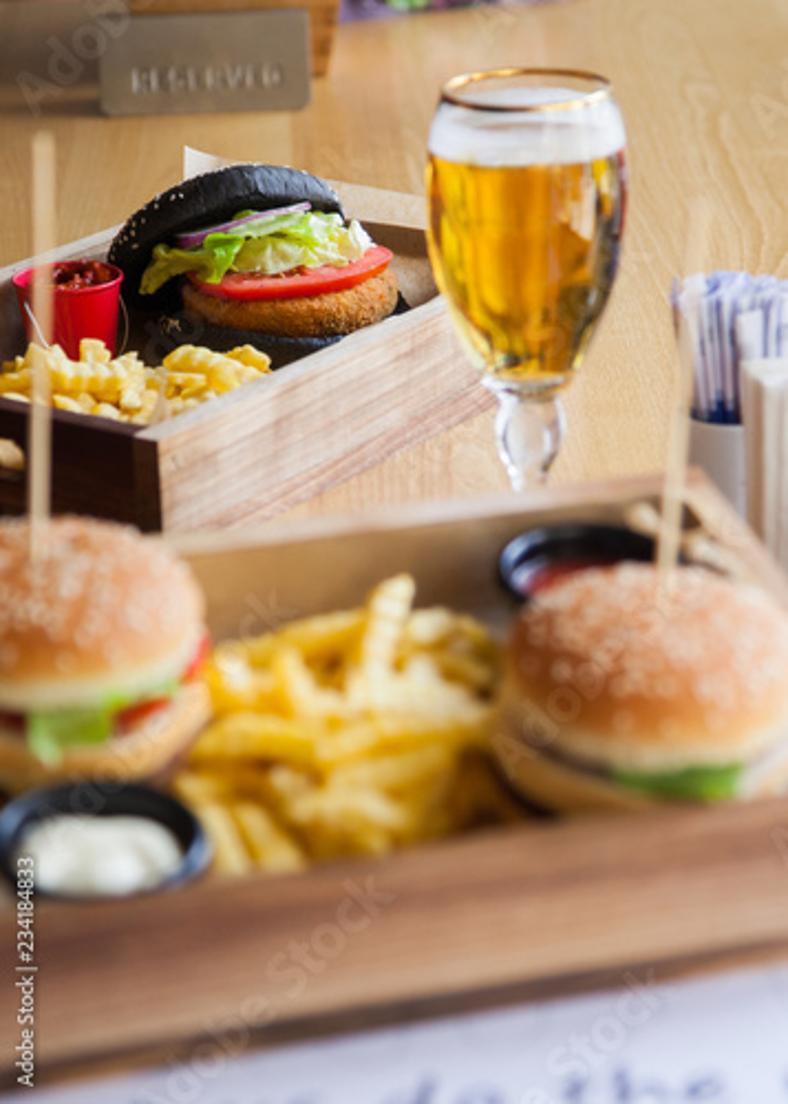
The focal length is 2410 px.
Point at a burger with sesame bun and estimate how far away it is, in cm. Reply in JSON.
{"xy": [254, 263], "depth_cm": 98.3}
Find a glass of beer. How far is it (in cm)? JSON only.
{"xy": [528, 237], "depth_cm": 77.6}
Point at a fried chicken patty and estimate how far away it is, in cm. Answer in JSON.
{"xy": [299, 310], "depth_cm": 96.3}
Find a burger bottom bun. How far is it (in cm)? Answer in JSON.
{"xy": [237, 336], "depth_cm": 96.5}
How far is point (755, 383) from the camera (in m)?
0.756
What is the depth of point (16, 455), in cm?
85.3
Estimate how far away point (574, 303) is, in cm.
79.1
